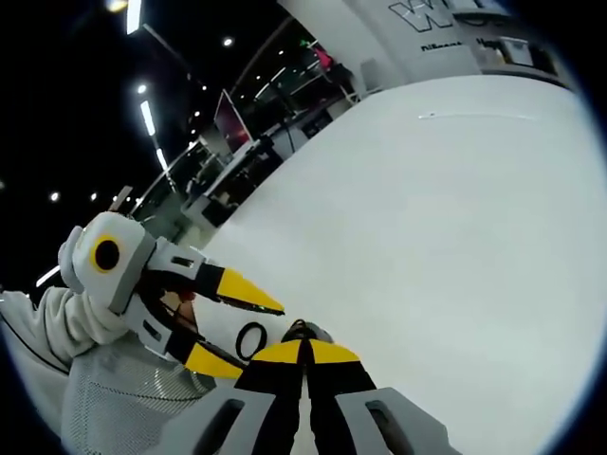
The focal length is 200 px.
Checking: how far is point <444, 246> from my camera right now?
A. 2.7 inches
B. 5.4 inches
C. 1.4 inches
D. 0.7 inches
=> B. 5.4 inches
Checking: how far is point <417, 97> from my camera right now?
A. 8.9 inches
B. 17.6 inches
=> B. 17.6 inches
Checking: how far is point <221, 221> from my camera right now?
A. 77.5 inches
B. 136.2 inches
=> B. 136.2 inches
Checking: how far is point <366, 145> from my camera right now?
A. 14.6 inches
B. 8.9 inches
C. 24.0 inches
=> A. 14.6 inches
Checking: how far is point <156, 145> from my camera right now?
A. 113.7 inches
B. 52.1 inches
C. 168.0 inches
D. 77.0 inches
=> A. 113.7 inches
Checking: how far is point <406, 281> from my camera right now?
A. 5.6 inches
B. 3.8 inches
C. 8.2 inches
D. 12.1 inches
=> A. 5.6 inches
